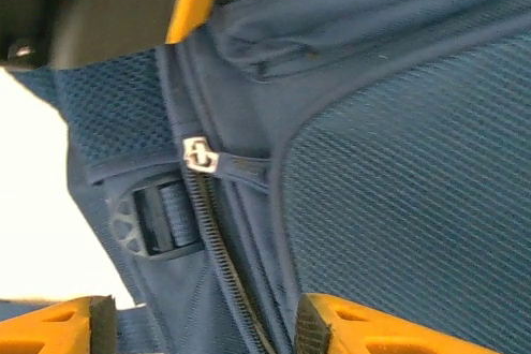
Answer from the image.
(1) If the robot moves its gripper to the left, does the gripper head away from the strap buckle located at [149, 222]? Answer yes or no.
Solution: No.
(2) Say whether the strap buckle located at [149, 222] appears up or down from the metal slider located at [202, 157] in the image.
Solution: down
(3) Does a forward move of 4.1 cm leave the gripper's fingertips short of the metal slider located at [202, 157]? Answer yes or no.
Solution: Yes.
